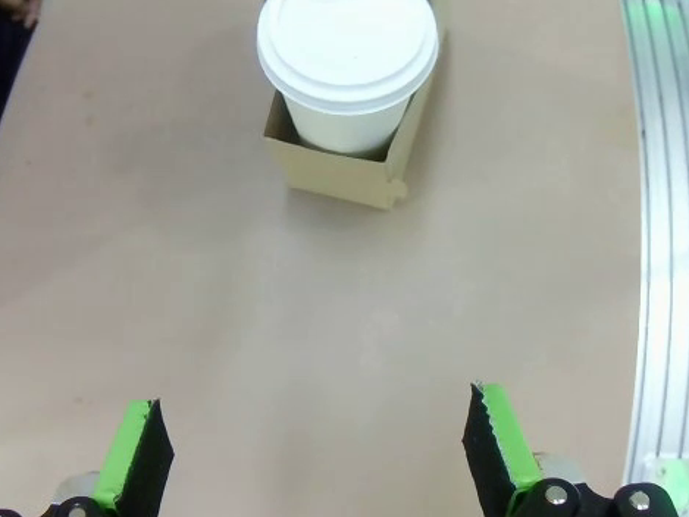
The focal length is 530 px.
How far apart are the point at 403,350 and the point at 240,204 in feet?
0.557

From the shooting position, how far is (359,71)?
0.237 metres

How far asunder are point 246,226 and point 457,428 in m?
0.221

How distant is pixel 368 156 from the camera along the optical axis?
0.328 meters

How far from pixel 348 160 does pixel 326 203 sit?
0.096 m

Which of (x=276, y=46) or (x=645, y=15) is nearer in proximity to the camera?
(x=276, y=46)

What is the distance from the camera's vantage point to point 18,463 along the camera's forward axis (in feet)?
1.258

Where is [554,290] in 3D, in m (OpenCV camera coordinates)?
(0.158, 0.023, 0.379)

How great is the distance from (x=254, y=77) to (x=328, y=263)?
0.179 meters

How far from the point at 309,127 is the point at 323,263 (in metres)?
0.133

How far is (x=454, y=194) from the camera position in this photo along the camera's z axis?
1.317 ft

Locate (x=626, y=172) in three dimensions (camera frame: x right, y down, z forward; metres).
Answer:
(0.233, -0.071, 0.394)

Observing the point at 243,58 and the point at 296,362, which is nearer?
the point at 296,362

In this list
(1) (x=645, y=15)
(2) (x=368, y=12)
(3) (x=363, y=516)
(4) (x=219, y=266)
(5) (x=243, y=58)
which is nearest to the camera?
(2) (x=368, y=12)

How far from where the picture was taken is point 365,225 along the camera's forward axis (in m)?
0.403

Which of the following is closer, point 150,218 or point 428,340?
point 428,340

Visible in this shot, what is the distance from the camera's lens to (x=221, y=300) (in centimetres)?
40.0

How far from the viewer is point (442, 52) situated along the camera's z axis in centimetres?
43.0

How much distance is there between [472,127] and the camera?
412 mm

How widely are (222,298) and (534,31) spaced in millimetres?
354

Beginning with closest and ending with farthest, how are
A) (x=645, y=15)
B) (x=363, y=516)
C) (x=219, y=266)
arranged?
(x=363, y=516) < (x=219, y=266) < (x=645, y=15)

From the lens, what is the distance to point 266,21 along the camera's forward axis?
24.9 centimetres

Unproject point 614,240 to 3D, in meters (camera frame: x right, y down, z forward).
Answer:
(0.213, -0.015, 0.383)
